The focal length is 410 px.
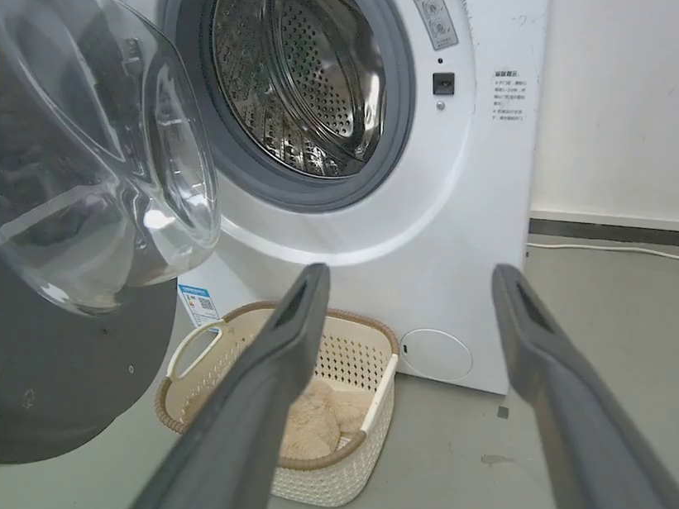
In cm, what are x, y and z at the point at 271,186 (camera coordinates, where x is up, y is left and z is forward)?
(9.8, 9.4, 59.7)

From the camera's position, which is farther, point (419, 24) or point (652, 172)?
point (652, 172)

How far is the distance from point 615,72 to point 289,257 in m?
0.729

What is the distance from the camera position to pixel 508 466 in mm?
540

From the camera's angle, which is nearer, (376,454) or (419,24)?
(419,24)

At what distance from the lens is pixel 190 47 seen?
0.555 meters

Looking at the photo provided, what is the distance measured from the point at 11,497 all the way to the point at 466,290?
2.420ft

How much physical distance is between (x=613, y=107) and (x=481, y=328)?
1.959 feet

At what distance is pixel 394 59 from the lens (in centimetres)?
41.3

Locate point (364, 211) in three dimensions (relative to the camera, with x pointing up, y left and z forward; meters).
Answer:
(0.058, -0.033, 0.540)

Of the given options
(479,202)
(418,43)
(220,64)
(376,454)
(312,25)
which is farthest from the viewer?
(312,25)

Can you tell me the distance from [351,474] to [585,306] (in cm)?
57.4

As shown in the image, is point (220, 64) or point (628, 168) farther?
point (628, 168)

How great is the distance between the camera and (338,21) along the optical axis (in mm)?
748

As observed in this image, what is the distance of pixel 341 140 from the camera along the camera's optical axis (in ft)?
2.756

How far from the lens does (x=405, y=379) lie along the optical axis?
69.6 cm

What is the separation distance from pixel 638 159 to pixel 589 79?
20.9 centimetres

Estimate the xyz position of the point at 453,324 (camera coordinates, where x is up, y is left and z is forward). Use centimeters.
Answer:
(-9.7, -16.0, 55.7)

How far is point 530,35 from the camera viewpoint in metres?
0.332

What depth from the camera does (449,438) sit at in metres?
0.593

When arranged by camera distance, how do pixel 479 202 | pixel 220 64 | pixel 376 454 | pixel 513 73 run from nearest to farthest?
pixel 513 73 < pixel 479 202 < pixel 376 454 < pixel 220 64

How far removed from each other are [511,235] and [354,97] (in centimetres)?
51.3

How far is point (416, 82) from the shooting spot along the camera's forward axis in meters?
0.422
